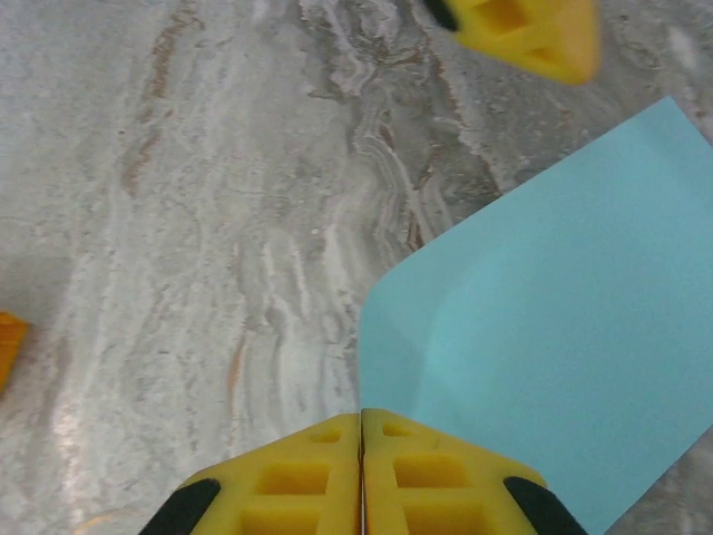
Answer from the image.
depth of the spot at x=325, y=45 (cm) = 22
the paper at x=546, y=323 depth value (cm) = 13
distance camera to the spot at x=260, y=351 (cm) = 15
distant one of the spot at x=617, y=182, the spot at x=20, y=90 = spot at x=20, y=90
